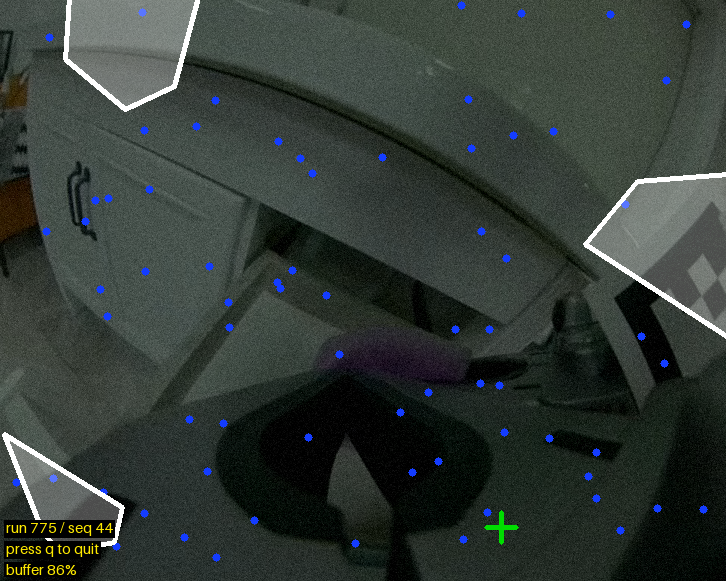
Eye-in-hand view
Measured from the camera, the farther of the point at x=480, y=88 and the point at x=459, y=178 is the point at x=459, y=178.
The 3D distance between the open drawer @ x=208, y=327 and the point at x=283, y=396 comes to 0.129m.
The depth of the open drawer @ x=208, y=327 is 0.161m.
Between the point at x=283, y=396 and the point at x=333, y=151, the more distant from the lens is the point at x=333, y=151.
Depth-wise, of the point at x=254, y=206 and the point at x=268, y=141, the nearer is the point at x=268, y=141.
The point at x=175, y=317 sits 0.284m from the camera.
